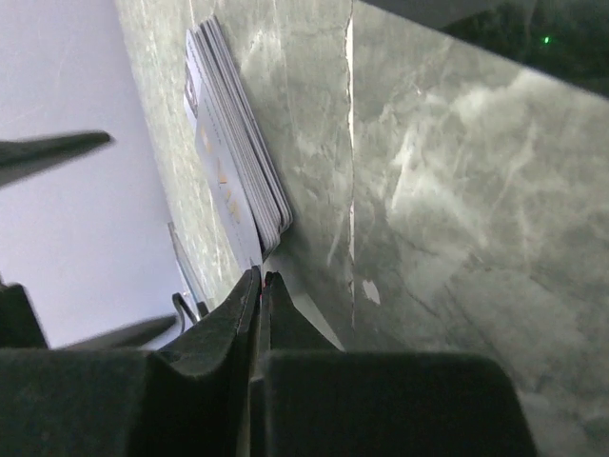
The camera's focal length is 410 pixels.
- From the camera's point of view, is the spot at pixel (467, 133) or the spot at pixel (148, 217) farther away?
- the spot at pixel (148, 217)
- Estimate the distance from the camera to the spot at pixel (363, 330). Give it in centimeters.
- 11.6cm
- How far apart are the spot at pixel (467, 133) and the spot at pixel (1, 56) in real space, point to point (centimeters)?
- 59.1cm
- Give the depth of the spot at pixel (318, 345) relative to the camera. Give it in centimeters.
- 8.3cm
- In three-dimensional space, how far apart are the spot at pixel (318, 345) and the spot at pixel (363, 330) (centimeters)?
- 3.6cm
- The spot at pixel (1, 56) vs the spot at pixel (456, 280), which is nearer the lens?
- the spot at pixel (456, 280)
